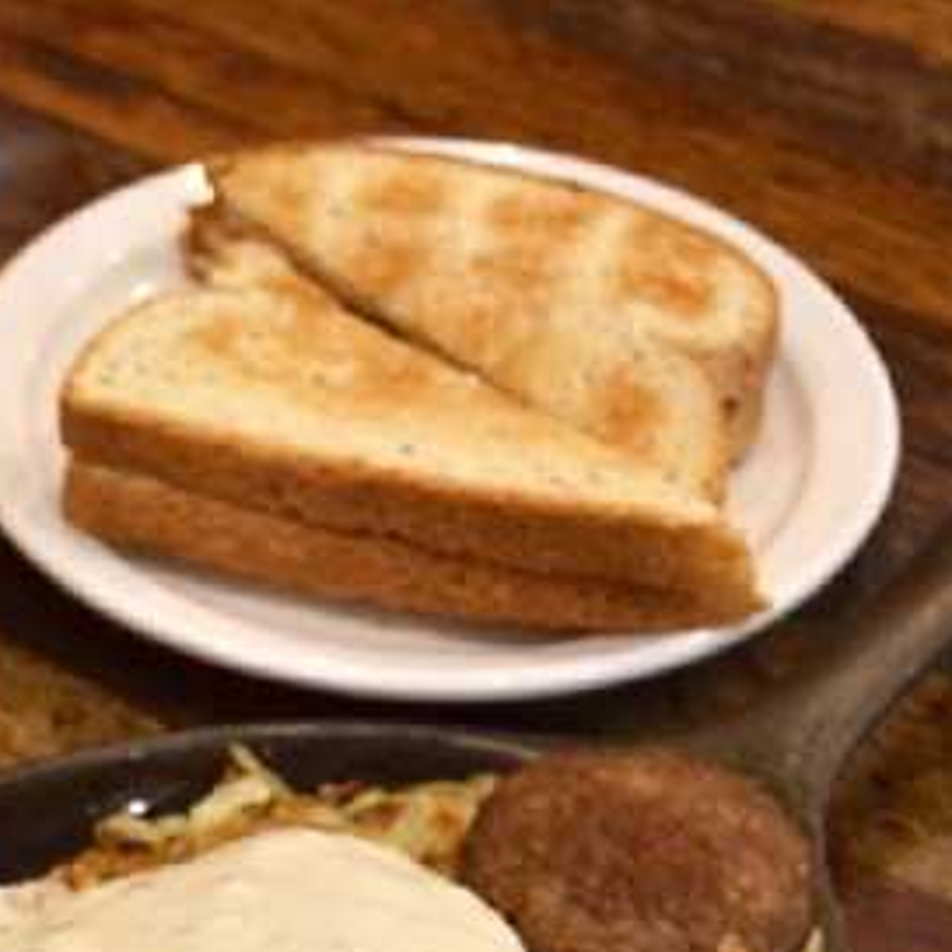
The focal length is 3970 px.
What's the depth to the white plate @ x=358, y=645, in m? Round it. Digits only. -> 0.71
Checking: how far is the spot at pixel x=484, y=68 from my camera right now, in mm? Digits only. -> 874
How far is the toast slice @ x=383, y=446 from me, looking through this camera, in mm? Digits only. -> 719
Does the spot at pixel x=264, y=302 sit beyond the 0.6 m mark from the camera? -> Yep.
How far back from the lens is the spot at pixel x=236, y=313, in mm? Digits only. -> 758
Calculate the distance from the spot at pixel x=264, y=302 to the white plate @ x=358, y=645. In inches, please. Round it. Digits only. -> 4
